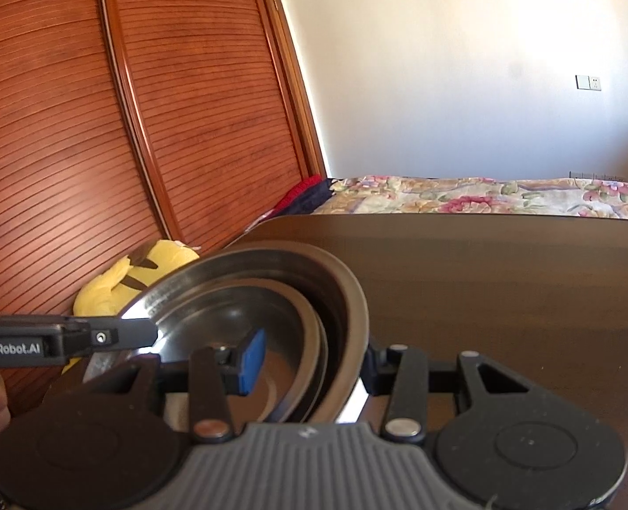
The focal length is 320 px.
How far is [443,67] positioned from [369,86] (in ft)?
1.78

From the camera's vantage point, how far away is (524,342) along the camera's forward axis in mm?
193

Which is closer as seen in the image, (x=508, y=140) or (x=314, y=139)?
(x=508, y=140)

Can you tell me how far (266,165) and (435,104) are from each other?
4.214 ft

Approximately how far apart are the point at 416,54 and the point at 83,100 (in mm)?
1872

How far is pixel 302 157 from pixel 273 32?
0.59 metres

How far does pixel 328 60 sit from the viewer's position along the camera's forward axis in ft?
6.72

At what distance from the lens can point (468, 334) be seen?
0.22 meters

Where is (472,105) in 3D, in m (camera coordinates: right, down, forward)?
(0.982, -0.925, 1.693)

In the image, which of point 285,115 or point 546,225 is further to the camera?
point 285,115

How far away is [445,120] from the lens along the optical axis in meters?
1.84

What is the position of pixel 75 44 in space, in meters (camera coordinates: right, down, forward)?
(-0.663, -0.591, 0.575)

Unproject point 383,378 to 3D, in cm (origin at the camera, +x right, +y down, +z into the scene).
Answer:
(2.1, 3.6, 9.0)

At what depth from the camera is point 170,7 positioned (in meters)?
0.76

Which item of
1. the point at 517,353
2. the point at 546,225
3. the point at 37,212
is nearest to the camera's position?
the point at 517,353

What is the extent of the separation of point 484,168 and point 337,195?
114.3 cm

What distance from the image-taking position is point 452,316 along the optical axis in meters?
0.24

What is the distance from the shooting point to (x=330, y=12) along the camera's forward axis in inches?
72.22

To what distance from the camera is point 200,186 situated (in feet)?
3.23

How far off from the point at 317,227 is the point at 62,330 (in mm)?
400

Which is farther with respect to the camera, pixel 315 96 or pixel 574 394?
pixel 315 96

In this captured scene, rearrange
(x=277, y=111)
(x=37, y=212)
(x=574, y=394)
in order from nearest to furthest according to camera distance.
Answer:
(x=574, y=394)
(x=37, y=212)
(x=277, y=111)

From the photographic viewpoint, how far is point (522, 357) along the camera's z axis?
0.600 feet
